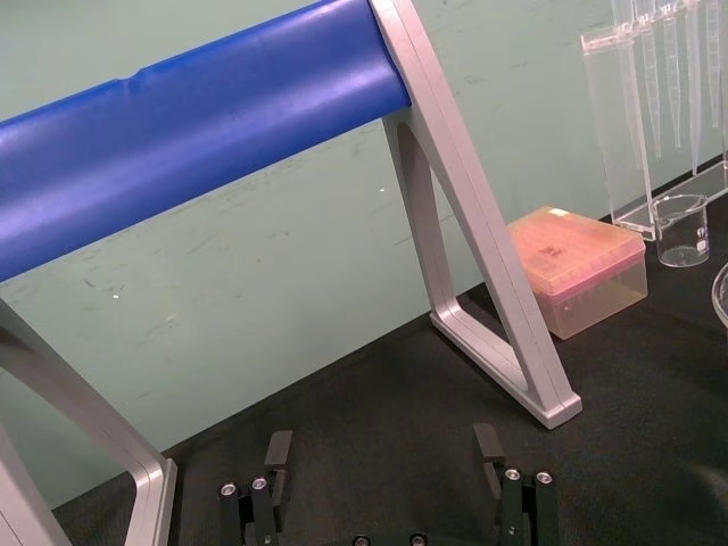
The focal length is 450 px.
Input: Of the point at (573,270) and the point at (655,435), is the latter farther from the camera? (yes/no)
Output: no
Input: the camera and the point at (172,287) less than 100 centimetres apart? (yes/no)
Output: yes
Input: Is distance camera to the point at (71,476) smaller than 160 centimetres? (yes/no)
Output: yes
Input: How far does the camera sit from the point at (158,429), in centimeters?
Output: ~69.3 centimetres
Input: If I'm looking through this camera, how far away is the point at (560,50), in centimeters?
Output: ~68.8 centimetres
